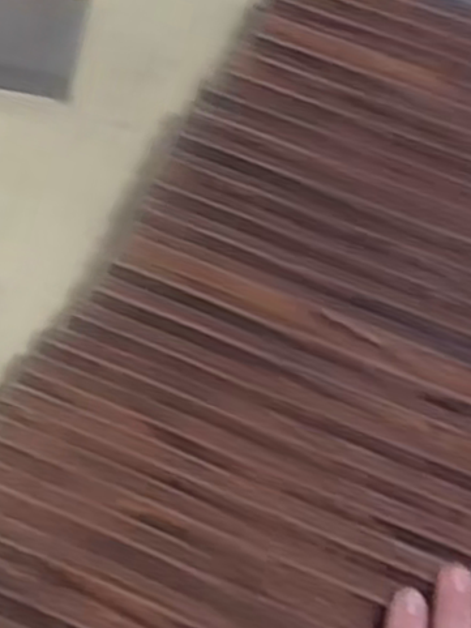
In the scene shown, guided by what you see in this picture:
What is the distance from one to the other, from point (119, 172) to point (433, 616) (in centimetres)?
30.6

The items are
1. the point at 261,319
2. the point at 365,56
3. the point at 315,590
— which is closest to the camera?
the point at 315,590

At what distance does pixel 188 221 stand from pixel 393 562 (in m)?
0.20

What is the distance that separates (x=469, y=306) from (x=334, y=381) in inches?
3.51

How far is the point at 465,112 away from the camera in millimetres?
579

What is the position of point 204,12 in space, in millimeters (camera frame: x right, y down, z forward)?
(-21, -211, 656)

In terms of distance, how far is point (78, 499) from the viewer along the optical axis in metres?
0.45

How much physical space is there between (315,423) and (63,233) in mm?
191

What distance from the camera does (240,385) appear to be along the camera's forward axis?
1.606 feet

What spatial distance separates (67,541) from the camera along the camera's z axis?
44.6cm

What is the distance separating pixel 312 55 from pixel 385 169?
0.278 feet

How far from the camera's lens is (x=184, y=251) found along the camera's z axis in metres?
0.52

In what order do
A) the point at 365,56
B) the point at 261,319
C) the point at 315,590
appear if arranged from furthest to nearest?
the point at 365,56, the point at 261,319, the point at 315,590

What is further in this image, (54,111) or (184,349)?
(54,111)

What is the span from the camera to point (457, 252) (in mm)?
543

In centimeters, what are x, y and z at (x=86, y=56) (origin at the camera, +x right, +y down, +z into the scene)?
(-9.9, -17.2, 62.3)

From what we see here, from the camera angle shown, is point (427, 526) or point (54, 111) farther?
point (54, 111)

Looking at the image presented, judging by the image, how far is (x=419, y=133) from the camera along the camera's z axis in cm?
56.9

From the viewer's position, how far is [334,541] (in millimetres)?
467

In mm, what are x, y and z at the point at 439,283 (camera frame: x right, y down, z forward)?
(108, -17, 534)

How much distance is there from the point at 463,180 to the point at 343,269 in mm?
94

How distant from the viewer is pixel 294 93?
56.5 centimetres

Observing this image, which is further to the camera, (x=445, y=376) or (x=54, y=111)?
(x=54, y=111)
